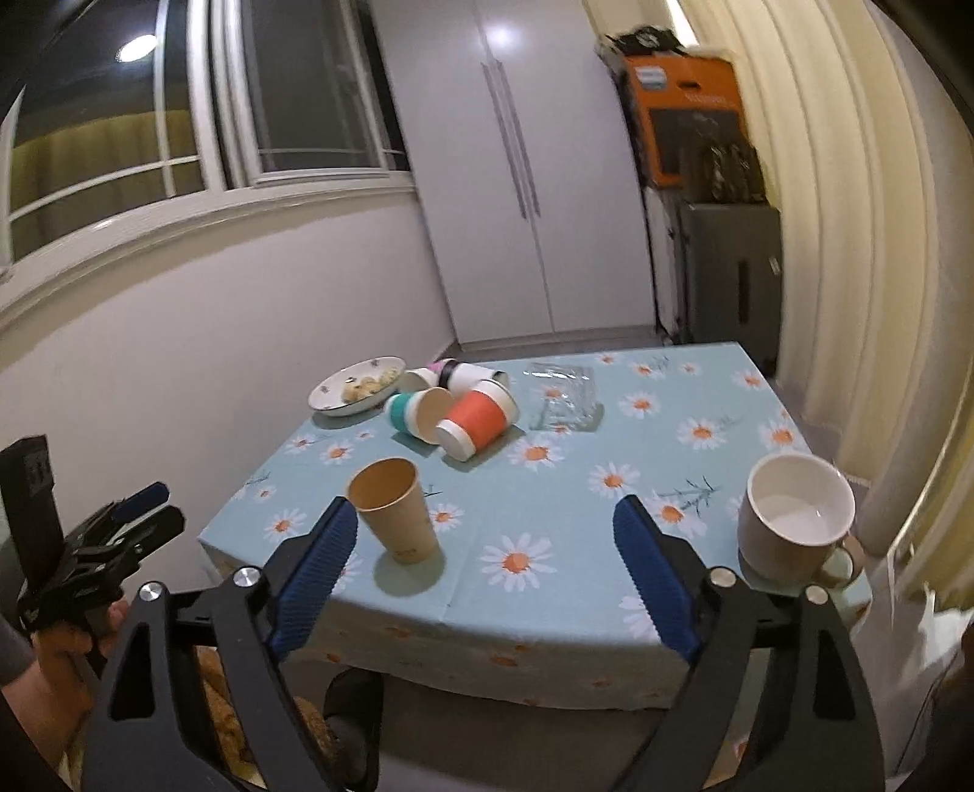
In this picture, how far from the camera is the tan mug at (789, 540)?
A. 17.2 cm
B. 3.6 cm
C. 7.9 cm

A.

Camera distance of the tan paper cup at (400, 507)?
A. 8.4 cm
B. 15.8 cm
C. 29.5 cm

C.

